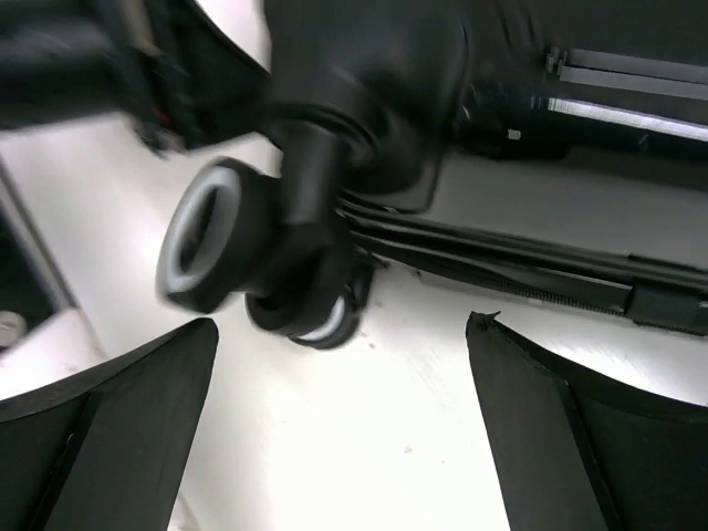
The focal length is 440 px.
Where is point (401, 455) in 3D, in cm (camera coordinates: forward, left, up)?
(32.3, -3.5, -14.0)

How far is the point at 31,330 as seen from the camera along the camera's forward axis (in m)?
0.372

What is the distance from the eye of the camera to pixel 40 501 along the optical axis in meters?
0.068

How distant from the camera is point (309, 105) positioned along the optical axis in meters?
0.155

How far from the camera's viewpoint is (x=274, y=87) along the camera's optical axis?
0.161 m

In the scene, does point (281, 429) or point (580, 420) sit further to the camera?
point (281, 429)

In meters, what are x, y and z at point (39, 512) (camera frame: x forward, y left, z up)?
(0.069, 0.050, -0.039)

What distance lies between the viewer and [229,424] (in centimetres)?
34.4

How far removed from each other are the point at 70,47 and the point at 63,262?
0.271 metres

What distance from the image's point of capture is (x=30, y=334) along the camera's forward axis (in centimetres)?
37.4

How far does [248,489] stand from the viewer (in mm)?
330

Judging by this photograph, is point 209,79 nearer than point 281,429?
Yes

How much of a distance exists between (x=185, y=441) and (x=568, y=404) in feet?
0.330

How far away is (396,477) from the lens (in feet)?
1.049

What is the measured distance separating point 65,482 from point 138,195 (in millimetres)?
381

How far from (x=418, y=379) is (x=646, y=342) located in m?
0.169

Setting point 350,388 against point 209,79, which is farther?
point 350,388
